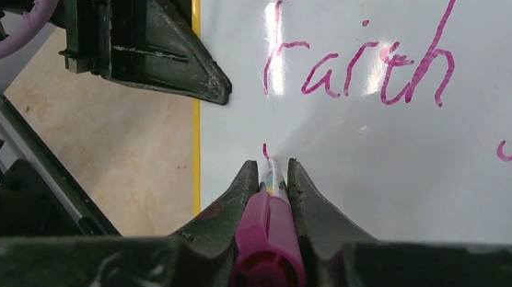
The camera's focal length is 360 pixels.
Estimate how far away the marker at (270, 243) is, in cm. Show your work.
True span: about 1.3 cm
Endpoints: (235, 238), (298, 247)
Apparent span = sqrt((298 - 235)^2 + (247 - 238)^2) = 64 px
Distance = focal length * true span / apparent span = 360 * 1.3 / 64 = 7.3 cm
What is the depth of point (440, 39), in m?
0.161
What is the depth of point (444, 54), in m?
0.162
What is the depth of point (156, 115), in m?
0.425
